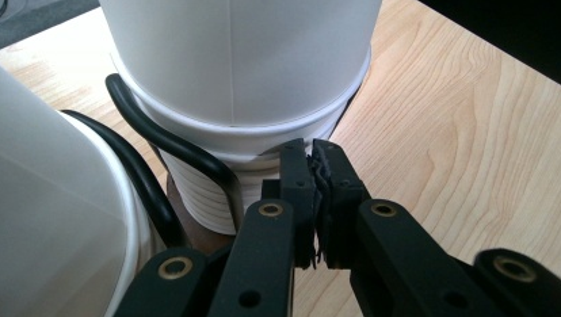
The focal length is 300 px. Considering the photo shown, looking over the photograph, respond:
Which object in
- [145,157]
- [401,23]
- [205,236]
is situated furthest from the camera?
[401,23]

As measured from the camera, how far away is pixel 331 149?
0.10 m

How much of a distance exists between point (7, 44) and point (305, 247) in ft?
4.90

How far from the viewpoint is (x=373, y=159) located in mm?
258

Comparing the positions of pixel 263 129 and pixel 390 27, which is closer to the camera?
pixel 263 129

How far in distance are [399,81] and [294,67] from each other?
0.26 m

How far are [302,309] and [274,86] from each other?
16.3 cm

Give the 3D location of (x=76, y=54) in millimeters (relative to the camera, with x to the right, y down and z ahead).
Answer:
(-195, -99, 279)

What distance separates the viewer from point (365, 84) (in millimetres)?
300

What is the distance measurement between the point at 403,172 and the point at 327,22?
20.8 cm

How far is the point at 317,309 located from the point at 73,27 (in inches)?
13.59

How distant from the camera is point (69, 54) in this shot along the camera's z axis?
27.8cm

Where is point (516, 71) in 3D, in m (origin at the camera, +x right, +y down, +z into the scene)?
(0.276, -0.102, 0.342)

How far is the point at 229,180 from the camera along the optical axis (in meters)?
0.11

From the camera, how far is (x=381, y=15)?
0.36 meters

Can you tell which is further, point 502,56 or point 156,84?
point 502,56

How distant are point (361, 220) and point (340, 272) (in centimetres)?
15.6

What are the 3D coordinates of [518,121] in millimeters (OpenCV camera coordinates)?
(246, -39, 303)

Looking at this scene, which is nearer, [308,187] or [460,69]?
[308,187]

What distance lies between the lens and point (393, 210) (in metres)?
0.07

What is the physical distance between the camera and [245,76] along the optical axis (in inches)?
3.24

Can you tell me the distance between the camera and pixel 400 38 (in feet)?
1.13

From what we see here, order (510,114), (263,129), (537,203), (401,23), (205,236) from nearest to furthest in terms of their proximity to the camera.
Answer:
(263,129) < (205,236) < (537,203) < (510,114) < (401,23)
